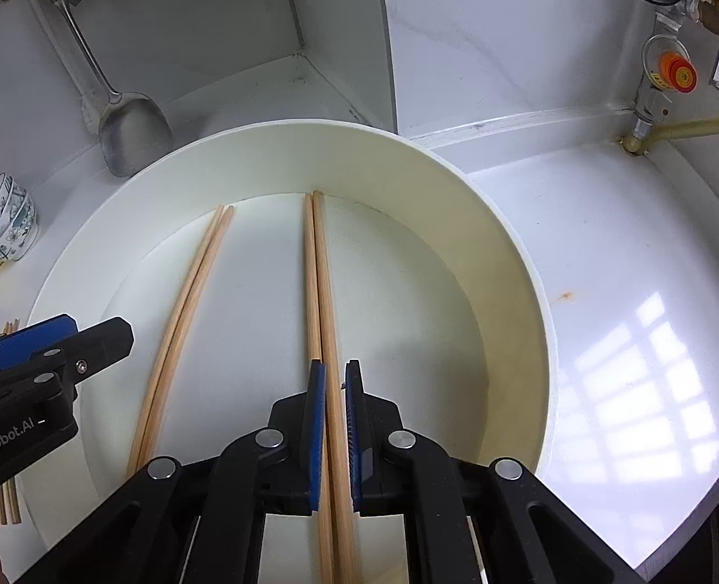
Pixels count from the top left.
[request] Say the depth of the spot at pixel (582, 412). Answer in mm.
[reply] I'd estimate 164 mm.
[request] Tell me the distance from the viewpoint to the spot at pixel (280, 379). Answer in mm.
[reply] Looks like 171 mm.
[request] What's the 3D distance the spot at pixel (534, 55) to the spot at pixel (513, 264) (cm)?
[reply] My estimate is 19.3 cm.
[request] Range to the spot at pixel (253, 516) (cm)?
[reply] Estimated at 5.3 cm.
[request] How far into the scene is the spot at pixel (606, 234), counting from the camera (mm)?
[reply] 220 mm from the camera.
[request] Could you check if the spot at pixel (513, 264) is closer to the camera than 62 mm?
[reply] No
